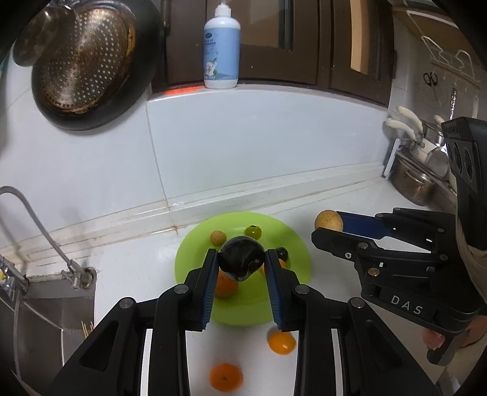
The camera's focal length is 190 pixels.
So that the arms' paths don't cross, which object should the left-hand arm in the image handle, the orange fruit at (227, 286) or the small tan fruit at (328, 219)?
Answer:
the orange fruit
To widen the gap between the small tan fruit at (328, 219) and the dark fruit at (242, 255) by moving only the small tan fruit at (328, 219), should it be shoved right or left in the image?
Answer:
right
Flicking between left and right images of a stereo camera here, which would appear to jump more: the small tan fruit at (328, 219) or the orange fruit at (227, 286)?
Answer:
the small tan fruit
